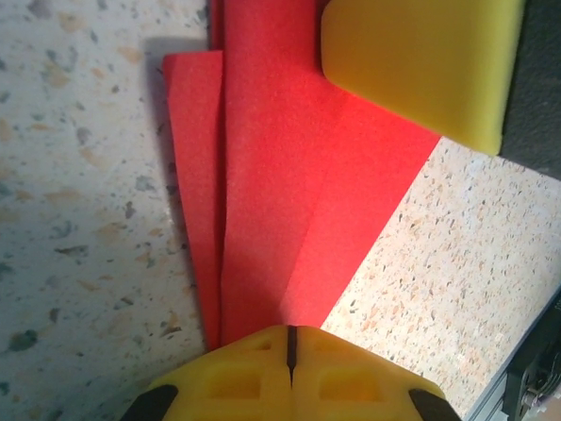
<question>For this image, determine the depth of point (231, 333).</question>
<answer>Point (231, 333) has a depth from the camera of 3.2 inches.</answer>
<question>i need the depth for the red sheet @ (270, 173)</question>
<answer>The camera's distance to the red sheet @ (270, 173) comes out to 3.0 inches.</answer>
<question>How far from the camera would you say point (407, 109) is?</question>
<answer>The depth of point (407, 109) is 2.5 inches.</answer>
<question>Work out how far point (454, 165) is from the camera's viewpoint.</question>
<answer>The distance from the camera to point (454, 165) is 5.1 inches.</answer>
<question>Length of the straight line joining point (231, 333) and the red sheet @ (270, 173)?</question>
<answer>Measured point to point, point (231, 333) and the red sheet @ (270, 173) are 1.4 inches apart.</answer>
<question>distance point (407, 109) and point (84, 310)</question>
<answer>Going straight from point (407, 109) to point (84, 310) covers 2.5 inches.</answer>
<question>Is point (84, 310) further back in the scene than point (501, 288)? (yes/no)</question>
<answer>No</answer>
